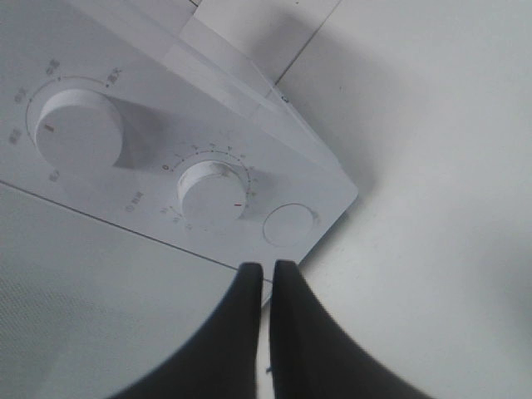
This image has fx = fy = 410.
After swapping the positions of the small round button @ (287, 226) and the knob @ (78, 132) in an editor, which side of the knob is the small round button @ (287, 226) on, right or left?
Options: right | left

left

Does nudging the knob toward the right edge of the picture mean closing in on the small round button @ (287, 226) sideways?
Options: yes | no

yes

